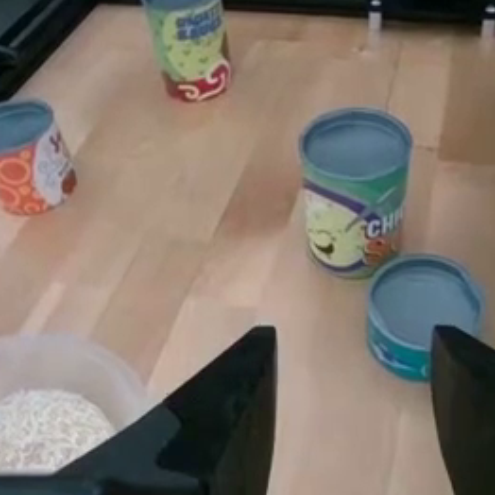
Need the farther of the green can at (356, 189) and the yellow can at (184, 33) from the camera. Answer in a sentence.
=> Given the green can at (356, 189) and the yellow can at (184, 33), the farther one from the lens is the yellow can.
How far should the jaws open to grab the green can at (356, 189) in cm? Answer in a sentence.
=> From the image, the width of the green can at (356, 189) is estimated at 6.0 cm.
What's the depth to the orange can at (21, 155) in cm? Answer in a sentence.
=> From the lens, the orange can at (21, 155) is about 41.3 cm away.
